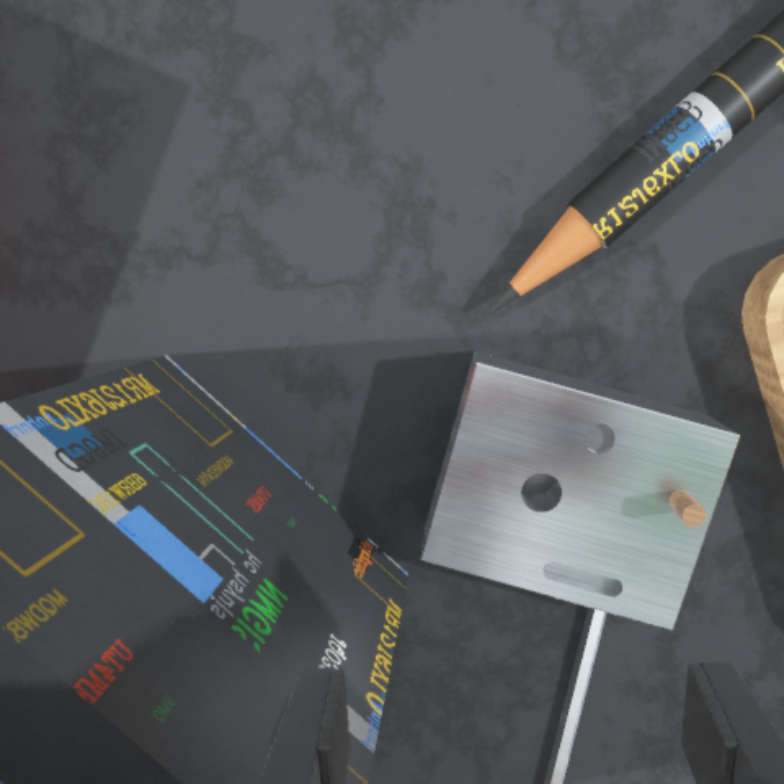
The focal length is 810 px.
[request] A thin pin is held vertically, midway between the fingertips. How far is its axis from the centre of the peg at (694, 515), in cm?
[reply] 5.2
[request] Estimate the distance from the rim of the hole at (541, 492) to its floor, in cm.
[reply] 1.8
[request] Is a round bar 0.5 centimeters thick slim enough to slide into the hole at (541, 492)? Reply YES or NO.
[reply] YES
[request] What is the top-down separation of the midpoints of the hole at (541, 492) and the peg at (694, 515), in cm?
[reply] 3.9
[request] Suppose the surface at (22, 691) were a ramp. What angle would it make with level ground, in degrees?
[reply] 0
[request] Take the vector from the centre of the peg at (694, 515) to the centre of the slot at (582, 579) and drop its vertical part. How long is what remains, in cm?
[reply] 3.6
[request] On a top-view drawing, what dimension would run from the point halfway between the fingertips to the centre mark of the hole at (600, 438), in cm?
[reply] 3.6
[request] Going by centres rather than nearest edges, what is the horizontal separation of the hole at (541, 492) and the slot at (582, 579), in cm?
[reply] 2.8
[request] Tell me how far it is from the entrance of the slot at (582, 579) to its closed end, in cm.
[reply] 0.5
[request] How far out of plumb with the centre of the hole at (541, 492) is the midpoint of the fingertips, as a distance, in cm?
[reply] 1.5
